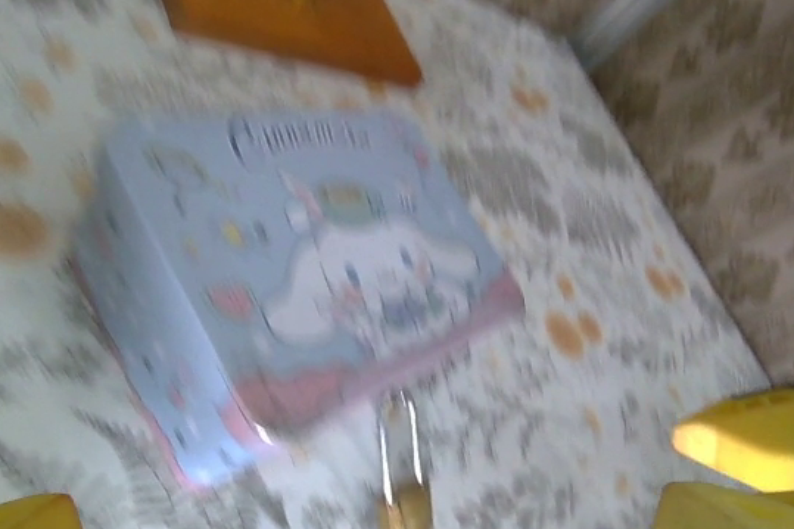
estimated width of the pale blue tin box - 123 mm.
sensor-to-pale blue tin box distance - 210 mm.
